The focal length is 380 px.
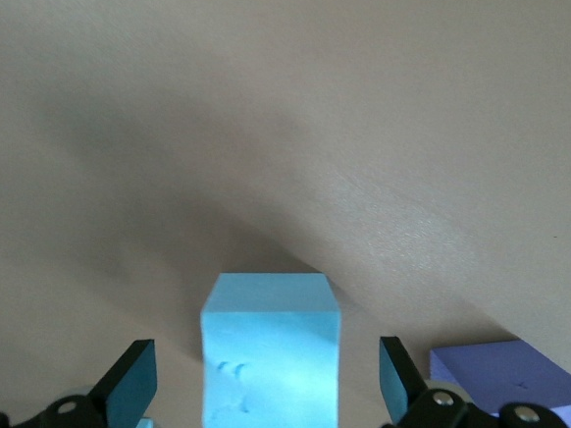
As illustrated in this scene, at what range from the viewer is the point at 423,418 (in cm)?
9.6

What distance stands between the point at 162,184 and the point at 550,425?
0.188 metres

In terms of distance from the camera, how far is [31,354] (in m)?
0.218

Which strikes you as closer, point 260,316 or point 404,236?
point 260,316

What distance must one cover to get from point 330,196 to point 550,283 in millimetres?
142

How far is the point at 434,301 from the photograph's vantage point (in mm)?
221

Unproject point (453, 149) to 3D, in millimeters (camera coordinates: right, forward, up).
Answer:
(94, 208, 36)

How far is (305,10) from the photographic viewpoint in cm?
19.6

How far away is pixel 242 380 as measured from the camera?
6.37 inches

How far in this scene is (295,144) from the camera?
0.676 feet

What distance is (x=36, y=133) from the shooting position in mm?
202

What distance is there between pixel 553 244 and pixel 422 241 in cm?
7.9

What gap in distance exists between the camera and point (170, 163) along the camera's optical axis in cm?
20.6

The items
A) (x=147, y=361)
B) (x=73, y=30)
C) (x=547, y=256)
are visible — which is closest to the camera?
(x=147, y=361)

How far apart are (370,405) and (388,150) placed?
5.99 inches

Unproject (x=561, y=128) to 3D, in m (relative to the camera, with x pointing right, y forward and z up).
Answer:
(0.156, 0.208, 0.048)

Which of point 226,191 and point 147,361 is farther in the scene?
point 226,191

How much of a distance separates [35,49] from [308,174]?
0.156 metres

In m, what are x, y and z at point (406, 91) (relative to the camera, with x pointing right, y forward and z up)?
(0.066, 0.203, 0.067)

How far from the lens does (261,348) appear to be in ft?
0.529

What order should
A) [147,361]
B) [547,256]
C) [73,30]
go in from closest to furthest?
[147,361], [73,30], [547,256]

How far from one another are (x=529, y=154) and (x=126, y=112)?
22.4 centimetres

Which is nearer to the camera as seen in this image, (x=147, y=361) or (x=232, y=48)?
(x=147, y=361)
